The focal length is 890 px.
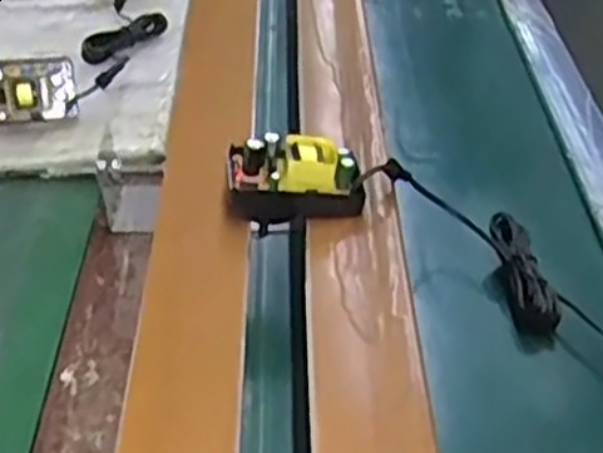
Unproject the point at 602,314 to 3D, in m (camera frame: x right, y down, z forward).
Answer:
(0.169, 0.049, 0.497)

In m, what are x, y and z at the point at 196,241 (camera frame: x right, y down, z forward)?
(-0.054, 0.008, 0.459)

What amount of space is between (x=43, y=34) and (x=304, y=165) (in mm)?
386

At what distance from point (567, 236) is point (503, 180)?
0.330 ft

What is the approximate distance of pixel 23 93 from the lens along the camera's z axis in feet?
1.969

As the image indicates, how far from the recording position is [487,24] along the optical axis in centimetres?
76.3

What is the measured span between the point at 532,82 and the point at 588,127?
0.084 m

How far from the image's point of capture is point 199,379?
1.259ft

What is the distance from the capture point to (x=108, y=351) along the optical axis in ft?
1.516

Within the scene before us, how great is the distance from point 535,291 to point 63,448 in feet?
0.822

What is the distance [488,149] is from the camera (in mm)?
680

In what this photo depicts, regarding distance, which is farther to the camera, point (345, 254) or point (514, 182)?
point (514, 182)

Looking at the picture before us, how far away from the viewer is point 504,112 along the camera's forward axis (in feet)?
2.258

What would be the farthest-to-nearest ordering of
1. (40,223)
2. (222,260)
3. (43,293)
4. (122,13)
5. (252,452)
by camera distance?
(122,13)
(40,223)
(43,293)
(222,260)
(252,452)

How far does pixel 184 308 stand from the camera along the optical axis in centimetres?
42.0

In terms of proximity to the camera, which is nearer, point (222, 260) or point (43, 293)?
point (222, 260)

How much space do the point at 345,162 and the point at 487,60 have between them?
31.8 centimetres

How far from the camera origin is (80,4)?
0.787m

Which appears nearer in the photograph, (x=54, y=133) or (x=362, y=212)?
(x=362, y=212)

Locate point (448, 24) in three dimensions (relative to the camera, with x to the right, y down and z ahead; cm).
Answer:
(13.0, -17.8, 79.6)

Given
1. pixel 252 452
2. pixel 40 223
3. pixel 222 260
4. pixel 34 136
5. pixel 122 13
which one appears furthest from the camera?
pixel 122 13

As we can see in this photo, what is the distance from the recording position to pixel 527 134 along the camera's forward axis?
651 millimetres
